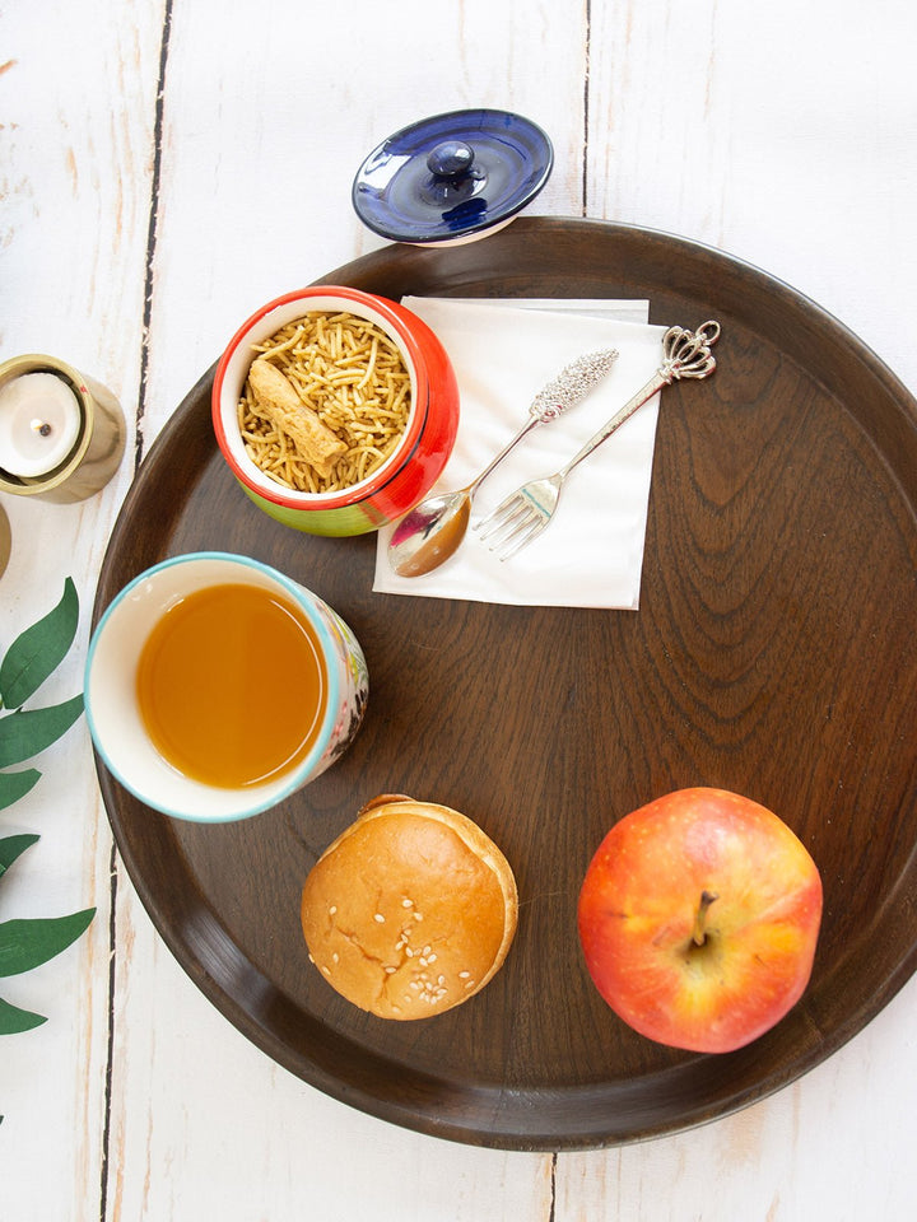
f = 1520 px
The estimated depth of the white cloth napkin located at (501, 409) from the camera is 57.4cm.
